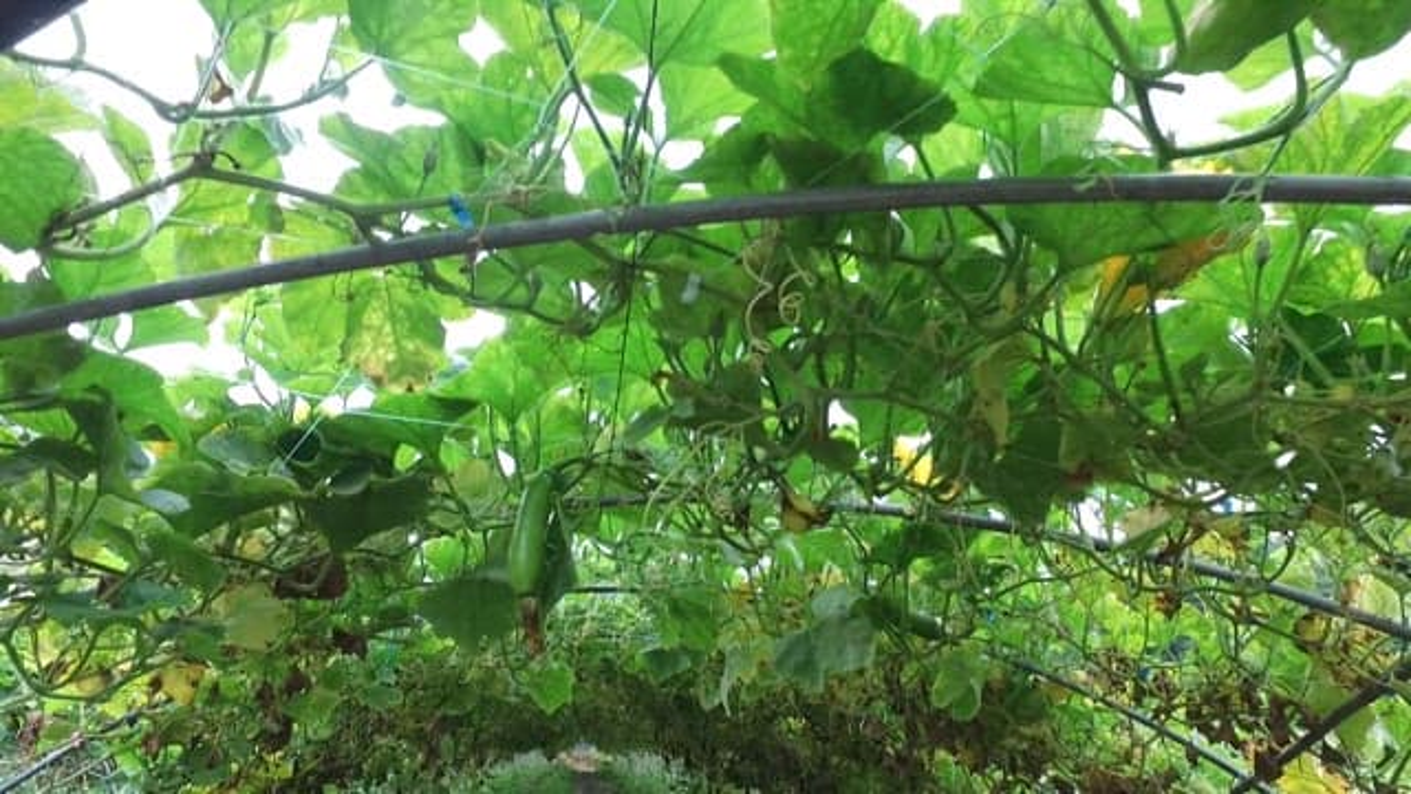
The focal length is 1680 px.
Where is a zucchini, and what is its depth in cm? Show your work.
Position in the image: (530, 534)
Edge pixels: (519, 594), (543, 473)
Apparent size = √((543 − 519)² + (594 − 473)²) = 123 px
Real size ≈ 14.3 cm
Depth = focal length × real size / apparent size = 1680 × 14.3 / 123 = 195.3 cm
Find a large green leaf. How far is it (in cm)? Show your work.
Position in the image: (1123, 219)
Edge pixels: (1010, 217), (1259, 217)
Apparent size = 1259 − 1010 = 249 px
Real size ≈ 22.4 cm
Depth = focal length × real size / apparent size = 1680 × 22.4 / 249 = 151.1 cm
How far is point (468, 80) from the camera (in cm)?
164.8
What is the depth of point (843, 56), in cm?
145.1
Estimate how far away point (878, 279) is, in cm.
166.0
